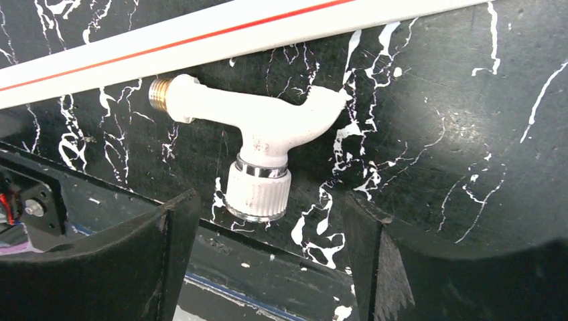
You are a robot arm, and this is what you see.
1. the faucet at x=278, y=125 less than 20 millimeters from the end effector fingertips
No.
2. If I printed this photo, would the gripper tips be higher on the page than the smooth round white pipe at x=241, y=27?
No.
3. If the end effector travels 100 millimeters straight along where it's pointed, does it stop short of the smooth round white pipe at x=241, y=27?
No.
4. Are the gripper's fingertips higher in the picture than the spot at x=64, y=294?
Yes.
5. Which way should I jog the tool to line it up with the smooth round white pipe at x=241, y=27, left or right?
left
